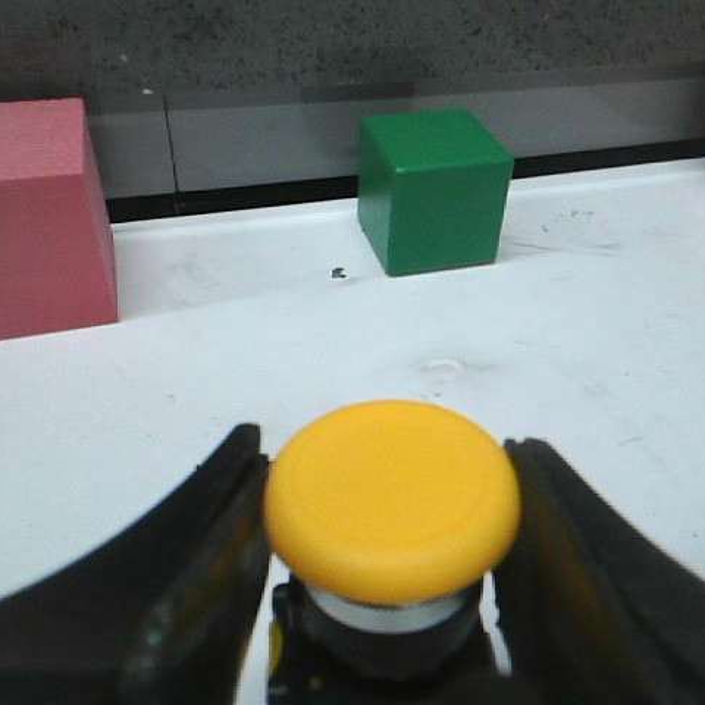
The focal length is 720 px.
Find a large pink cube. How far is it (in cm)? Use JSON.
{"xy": [19, 235], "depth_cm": 22.7}
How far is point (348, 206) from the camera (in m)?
0.33
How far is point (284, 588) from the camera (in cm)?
10.5
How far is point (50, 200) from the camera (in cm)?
22.3
